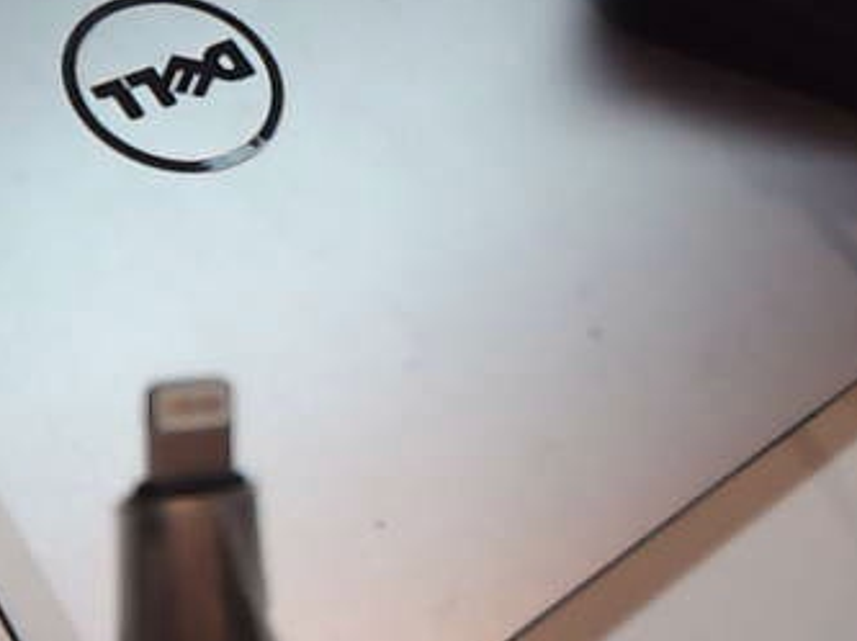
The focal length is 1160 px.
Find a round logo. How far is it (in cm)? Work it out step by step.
Location: (173, 81)
Edge pixels: (65, 82), (281, 82)
Apparent span = 281 - 65 = 216 px
Physical span ≈ 4.0 cm
Distance = focal length × physical span / apparent span = 1160 × 4.0 / 216 = 21.5 cm
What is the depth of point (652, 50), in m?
0.253
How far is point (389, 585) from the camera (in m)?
0.180
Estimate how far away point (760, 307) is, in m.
0.228
